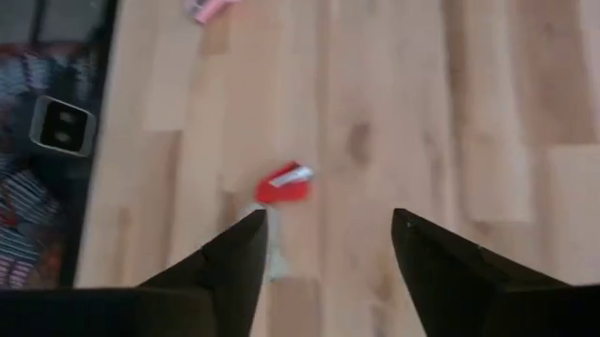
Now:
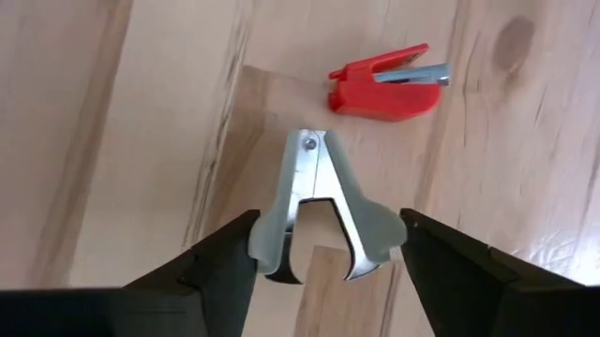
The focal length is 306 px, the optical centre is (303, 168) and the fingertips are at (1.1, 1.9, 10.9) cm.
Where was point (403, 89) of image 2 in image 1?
[290, 186]
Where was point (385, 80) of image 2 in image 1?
[279, 184]
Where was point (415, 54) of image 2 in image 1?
[291, 167]
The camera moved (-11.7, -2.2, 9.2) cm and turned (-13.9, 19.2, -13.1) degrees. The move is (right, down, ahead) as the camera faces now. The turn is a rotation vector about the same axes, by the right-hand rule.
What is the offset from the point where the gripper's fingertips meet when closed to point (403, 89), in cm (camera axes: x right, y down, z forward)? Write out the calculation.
Match in image 1: (290, 186)
Lens distortion: small
Without the rotation = (290, 186) rotated by (13.9, -19.2, 13.1) degrees = (186, 93)
Shift in x = 186 - 403 = -217 px
Pixels from centre = 186 - 303 = -117 px
Depth = (focal length · move right - pixels from centre · move ahead) / shift = (306 · (-11.7) - (-117) · 9.2) / (-217) = (-3580.2 - (-1076.4)) / (-217) = -2503.8 / (-217) = 11.5 cm
Right of the camera = (x - centre x) · depth / focal length = (403 - 303) · 11.5 / 306 = 3.8 cm
Down from the camera = (y - centre y) · depth / focal length = (89 - 168) · 11.5 / 306 = -3.0 cm
Offset = (right, down, depth) - fingertips = (3.8, -3.0, 11.5) - (1.1, 1.9, 10.9) = (2.7, -4.9, 0.6) cm
Between the fingers? no
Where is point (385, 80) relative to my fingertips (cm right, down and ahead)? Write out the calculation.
Match in image 1: (279, 184)
Lens distortion: small
Without the rotation = (279, 184) rotated by (13.9, -19.2, 13.1) degrees = (173, 88)
Shift in x = 173 - 385 = -212 px
Pixels from centre = 173 - 303 = -130 px
Depth = (focal length · move right - pixels from centre · move ahead) / shift = (306 · (-11.7) - (-130) · 9.2) / (-212) = (-3580.2 - (-1196)) / (-212) = -2384.2 / (-212) = 11.2 cm
Right of the camera = (x - centre x) · depth / focal length = (385 - 303) · 11.2 / 306 = 3.0 cm
Down from the camera = (y - centre y) · depth / focal length = (80 - 168) · 11.2 / 306 = -3.2 cm
Offset = (right, down, depth) - fingertips = (3.0, -3.2, 11.2) - (1.1, 1.9, 10.9) = (1.9, -5.1, 0.3) cm
Between the fingers? no
